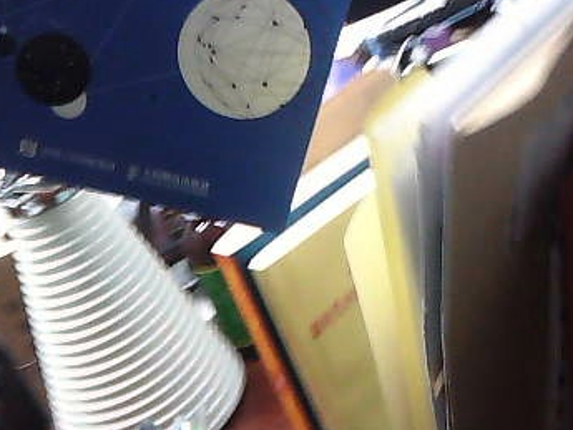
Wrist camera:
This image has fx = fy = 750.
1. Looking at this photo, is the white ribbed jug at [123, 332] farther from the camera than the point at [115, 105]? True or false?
true
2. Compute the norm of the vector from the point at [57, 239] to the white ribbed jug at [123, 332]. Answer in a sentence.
I get 9.3 cm.
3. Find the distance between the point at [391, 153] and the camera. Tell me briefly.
Estimated at 24.5 cm.
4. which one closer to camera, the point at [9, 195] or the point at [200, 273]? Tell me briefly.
Closer: the point at [9, 195]
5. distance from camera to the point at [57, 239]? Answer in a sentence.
It's 58.5 cm away.
